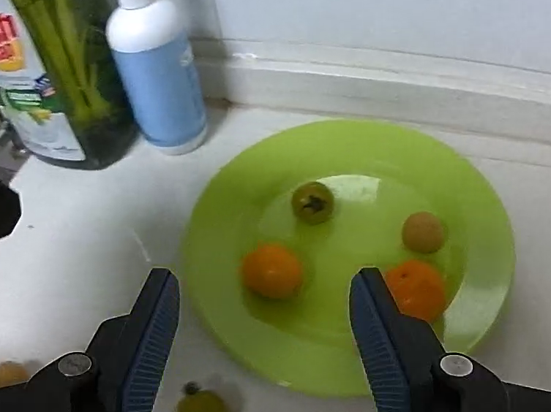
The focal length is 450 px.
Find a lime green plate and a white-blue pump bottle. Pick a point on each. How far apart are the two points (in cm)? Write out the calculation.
Lime green plate: at (478, 182), depth: about 30.4 cm
White-blue pump bottle: at (157, 65), depth: about 32.0 cm
Offset in the image plane: about 25.0 cm
Depth offset = 32.0 - 30.4 = 1.6 cm
Straight-line distance = sqrt(offset in the image plane^2 + depth offset^2) = sqrt(25.0^2 + 1.6^2) = 25.1 cm
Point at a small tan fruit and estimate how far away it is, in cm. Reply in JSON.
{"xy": [423, 233], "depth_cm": 27.6}
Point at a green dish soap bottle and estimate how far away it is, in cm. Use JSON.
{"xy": [46, 50], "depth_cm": 29.7}
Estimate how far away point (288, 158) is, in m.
0.35
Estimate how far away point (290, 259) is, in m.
0.27
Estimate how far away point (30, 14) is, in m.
0.28
